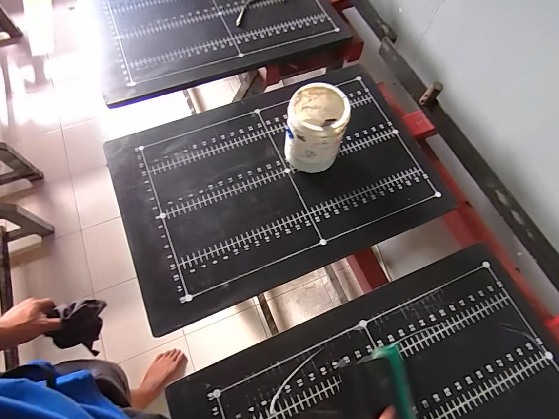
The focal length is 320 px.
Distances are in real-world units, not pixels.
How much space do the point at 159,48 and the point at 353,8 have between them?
22.02 inches

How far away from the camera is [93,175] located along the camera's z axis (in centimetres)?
174.1

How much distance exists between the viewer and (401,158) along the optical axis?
25.63 inches

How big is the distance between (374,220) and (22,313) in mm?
668

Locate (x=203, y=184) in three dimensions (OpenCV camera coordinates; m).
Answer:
(-0.147, -0.047, 0.614)

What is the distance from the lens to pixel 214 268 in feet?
1.819

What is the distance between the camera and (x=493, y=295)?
547 mm

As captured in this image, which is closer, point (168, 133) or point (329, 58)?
point (168, 133)

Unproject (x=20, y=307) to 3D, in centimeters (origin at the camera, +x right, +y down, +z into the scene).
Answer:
(-48.4, 18.4, 59.5)

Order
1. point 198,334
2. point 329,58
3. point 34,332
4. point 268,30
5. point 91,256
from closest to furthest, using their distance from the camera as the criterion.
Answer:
1. point 34,332
2. point 268,30
3. point 329,58
4. point 198,334
5. point 91,256

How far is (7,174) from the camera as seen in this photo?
163.9 centimetres

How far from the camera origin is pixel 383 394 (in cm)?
45.5

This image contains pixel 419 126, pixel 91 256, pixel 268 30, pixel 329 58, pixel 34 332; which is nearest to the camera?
pixel 34 332

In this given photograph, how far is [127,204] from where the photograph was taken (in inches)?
23.85

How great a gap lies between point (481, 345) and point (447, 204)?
251mm

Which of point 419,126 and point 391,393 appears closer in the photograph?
point 391,393

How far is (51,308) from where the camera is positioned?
2.137 ft

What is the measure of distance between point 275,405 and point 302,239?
10.33 inches

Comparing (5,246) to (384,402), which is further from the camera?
(5,246)

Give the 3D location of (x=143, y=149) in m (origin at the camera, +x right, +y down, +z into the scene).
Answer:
(-0.276, -0.121, 0.646)

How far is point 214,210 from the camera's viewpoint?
1.956ft

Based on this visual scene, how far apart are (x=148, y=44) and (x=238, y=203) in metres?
0.546

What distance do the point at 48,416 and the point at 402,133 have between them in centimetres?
71.7
